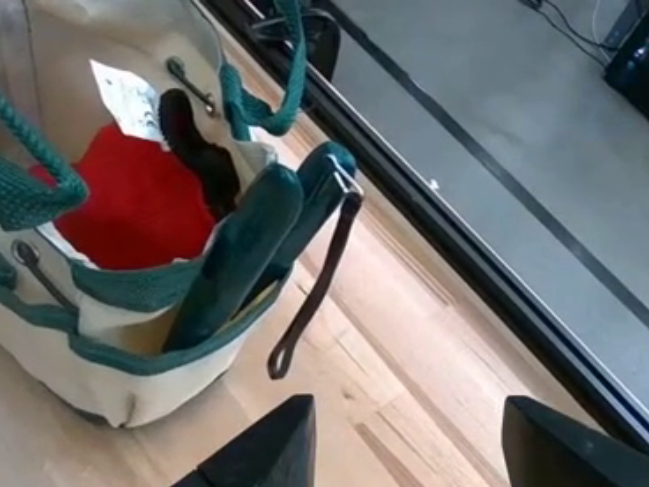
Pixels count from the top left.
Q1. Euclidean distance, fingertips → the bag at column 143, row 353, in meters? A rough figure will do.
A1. 0.13 meters away.

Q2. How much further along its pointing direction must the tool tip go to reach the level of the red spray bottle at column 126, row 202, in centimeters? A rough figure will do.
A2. Around 15 centimeters forward.

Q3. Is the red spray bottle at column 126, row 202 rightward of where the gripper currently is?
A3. no

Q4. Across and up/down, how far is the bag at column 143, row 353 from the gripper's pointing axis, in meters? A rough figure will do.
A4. Move the gripper 0.09 meters left and 0.03 meters down.

